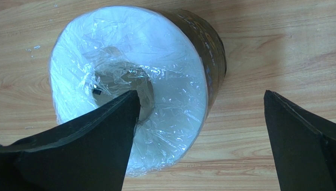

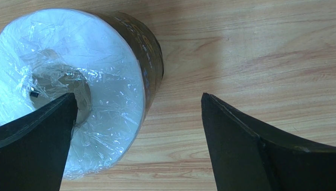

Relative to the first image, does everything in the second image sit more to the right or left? Left
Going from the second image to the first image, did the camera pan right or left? Left
